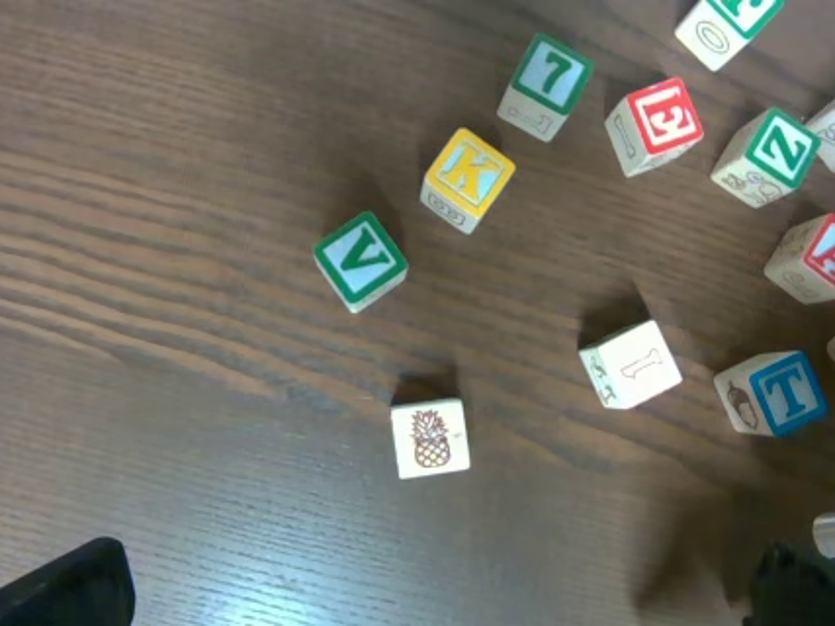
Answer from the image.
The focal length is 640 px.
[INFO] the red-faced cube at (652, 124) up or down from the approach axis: up
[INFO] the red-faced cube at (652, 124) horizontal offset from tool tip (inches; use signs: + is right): +3.8
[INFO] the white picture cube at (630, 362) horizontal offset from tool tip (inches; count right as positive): +3.3
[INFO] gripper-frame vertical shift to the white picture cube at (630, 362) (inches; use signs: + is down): +2.1
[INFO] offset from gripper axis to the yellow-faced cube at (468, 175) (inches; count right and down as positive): (+0.5, -0.8)
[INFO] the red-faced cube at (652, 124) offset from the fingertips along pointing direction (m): 0.232
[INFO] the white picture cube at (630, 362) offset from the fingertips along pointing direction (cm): 17.7
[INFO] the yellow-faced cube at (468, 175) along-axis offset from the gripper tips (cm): 21.0
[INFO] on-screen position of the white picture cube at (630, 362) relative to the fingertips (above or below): above
